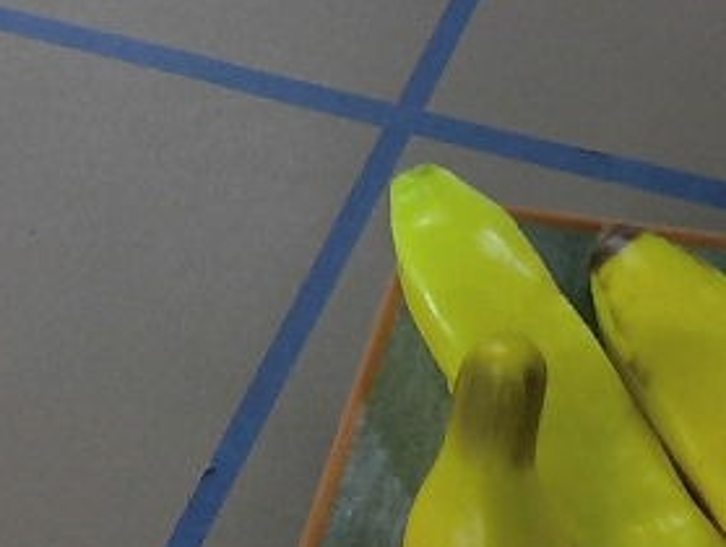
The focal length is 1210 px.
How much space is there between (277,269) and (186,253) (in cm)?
3.3

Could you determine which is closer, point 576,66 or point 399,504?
point 399,504

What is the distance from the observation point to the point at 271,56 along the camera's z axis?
0.437 metres

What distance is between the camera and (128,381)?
0.379 m

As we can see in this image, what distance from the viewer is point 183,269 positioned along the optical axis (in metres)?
0.397

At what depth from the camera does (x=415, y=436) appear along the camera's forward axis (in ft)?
0.937

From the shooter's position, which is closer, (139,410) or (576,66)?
(139,410)

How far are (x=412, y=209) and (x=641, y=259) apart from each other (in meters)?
0.054

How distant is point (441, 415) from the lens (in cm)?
28.6

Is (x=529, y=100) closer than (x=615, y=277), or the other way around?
(x=615, y=277)

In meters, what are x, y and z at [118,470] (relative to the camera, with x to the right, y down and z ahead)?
(-0.073, 0.059, 0.363)

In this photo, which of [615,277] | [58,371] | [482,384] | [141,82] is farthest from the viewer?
[141,82]

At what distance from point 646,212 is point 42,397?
19.7cm

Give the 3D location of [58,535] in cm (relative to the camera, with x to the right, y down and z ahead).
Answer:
(-8.9, 7.7, 35.7)

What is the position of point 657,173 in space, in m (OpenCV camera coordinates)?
(0.092, -0.031, 0.377)

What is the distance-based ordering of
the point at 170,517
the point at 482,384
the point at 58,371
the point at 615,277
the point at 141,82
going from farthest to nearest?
the point at 141,82, the point at 58,371, the point at 170,517, the point at 615,277, the point at 482,384

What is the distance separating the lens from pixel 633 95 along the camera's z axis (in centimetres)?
39.4

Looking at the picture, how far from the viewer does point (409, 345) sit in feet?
0.969

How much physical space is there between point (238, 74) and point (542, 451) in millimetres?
228

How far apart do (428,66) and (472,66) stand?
16 mm

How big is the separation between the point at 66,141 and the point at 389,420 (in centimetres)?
20.2

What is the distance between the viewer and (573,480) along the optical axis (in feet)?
0.819

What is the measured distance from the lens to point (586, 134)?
0.390m
